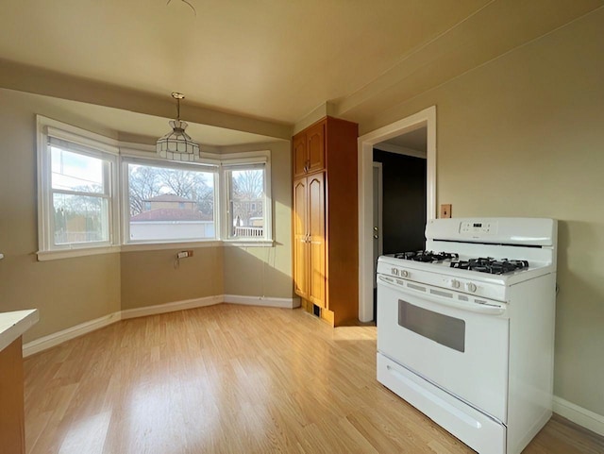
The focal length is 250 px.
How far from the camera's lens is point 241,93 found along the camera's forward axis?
2609mm

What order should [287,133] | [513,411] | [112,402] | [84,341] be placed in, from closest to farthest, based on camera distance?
[513,411], [112,402], [84,341], [287,133]

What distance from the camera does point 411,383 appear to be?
162cm

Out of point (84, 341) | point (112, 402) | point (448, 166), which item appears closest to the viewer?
point (112, 402)

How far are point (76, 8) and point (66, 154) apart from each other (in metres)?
1.70

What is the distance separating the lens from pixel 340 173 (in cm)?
293

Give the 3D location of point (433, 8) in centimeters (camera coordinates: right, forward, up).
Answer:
(81, 156, 134)

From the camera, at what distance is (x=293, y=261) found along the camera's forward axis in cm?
354

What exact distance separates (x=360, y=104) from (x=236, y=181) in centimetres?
212

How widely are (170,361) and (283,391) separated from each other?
3.60ft

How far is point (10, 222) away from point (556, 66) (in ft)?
14.0

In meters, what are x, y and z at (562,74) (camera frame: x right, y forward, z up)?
(1.58, 1.54, 0.93)

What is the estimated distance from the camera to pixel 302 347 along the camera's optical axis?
96.0 inches

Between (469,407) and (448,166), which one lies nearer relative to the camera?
(469,407)

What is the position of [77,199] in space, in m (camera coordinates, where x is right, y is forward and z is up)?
(-2.47, 2.79, 0.30)

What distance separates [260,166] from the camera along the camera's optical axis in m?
3.71

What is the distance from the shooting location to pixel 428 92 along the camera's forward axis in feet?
7.34

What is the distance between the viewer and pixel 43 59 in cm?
202

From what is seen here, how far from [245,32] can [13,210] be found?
8.27 ft

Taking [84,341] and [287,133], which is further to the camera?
[287,133]

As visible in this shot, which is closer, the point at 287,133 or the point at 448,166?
the point at 448,166

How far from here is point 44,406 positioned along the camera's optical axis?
65.7 inches

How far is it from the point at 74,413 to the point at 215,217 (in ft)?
8.44
